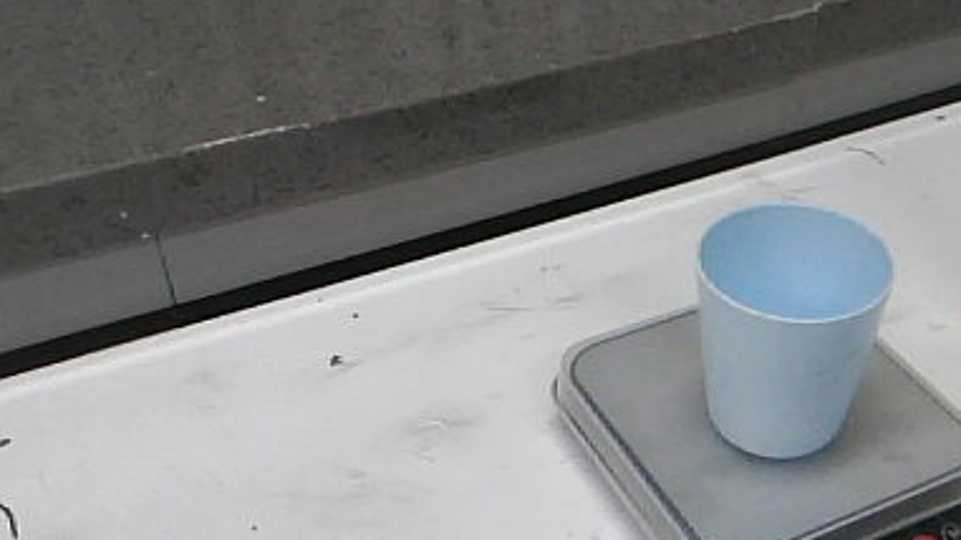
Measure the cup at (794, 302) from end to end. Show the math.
Actual size ~ 10.1 cm
Opposite edges: (794, 205), (794, 457)
Size in the image = 457 - 205 = 252 px
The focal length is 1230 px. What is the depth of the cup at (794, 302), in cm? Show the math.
Distance = focal length * actual size / size in the image = 1230 * 10.1 / 252 = 49.3 cm
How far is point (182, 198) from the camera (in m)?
0.574
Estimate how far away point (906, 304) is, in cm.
65.0
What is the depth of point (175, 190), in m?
0.570
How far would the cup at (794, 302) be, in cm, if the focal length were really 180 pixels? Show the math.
Distance = focal length * actual size / size in the image = 180 * 10.1 / 252 = 7.2 cm
